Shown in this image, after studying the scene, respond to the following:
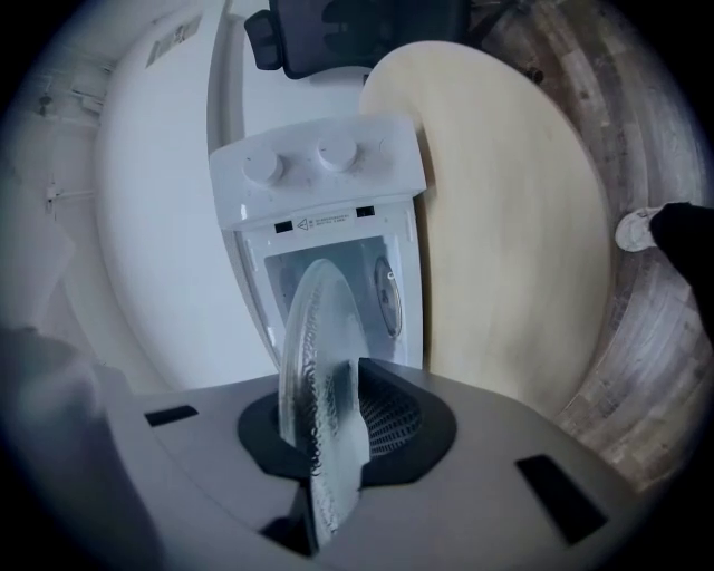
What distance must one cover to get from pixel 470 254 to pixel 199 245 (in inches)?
42.90

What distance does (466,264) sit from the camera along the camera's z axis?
0.534 feet

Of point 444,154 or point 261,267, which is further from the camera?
point 261,267

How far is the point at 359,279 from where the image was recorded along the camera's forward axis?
1.608ft

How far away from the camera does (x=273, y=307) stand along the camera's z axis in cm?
21.8

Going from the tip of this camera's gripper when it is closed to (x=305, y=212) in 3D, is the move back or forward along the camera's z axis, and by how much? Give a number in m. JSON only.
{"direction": "forward", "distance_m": 0.072}

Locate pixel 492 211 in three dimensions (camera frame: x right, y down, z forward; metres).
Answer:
(0.118, -0.060, 0.114)

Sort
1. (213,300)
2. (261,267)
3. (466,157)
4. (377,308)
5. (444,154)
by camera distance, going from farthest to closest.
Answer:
1. (213,300)
2. (377,308)
3. (261,267)
4. (444,154)
5. (466,157)

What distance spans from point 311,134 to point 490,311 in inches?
9.93

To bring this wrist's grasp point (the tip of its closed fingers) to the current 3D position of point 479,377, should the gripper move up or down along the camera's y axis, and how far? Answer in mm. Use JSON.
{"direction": "down", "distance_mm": 61}

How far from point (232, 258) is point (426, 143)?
286mm

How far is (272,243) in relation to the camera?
0.20 meters

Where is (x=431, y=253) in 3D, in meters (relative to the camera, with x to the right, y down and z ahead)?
(0.108, -0.040, 0.225)

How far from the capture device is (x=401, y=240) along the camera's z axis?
0.701ft

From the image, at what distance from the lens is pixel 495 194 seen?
0.11 meters

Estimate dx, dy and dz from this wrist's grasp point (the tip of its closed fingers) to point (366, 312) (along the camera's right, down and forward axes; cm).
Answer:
(4.3, 4.4, 41.0)

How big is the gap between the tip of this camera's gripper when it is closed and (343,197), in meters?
0.15

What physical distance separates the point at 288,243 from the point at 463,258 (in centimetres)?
20.7

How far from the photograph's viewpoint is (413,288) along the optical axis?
234mm

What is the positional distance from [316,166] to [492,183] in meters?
0.16

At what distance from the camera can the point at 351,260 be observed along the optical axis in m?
0.47

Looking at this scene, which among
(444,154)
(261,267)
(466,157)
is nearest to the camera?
(466,157)

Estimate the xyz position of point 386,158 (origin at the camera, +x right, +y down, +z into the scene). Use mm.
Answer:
(33, -129, 152)

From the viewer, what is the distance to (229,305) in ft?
2.59

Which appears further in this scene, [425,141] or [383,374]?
[425,141]

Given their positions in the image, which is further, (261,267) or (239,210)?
(261,267)

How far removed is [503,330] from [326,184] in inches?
8.77
